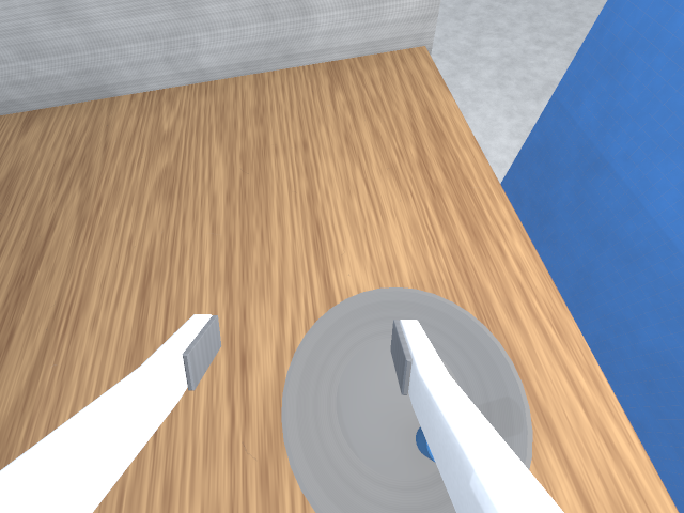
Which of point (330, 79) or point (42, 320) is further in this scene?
point (330, 79)

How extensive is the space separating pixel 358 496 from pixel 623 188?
0.579m

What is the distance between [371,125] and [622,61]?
1.319 ft

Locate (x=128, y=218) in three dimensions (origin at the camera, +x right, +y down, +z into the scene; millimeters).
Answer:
(-231, -41, 330)

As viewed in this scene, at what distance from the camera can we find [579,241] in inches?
22.87

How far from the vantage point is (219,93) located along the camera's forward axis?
1.390 feet

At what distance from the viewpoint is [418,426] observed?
218 millimetres

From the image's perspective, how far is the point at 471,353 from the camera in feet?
0.753

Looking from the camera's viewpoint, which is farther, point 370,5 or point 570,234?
point 570,234

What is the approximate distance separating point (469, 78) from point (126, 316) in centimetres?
163.9

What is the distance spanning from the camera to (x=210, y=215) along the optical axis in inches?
12.78

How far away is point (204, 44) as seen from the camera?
39.8 cm

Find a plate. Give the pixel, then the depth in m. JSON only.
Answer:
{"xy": [368, 413], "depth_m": 0.224}

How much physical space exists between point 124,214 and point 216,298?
15.9cm

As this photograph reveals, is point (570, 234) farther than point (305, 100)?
Yes

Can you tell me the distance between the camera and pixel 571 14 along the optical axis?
1607 millimetres

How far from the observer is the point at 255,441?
0.224 m

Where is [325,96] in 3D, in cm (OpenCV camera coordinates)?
(-2.2, -21.3, 40.6)
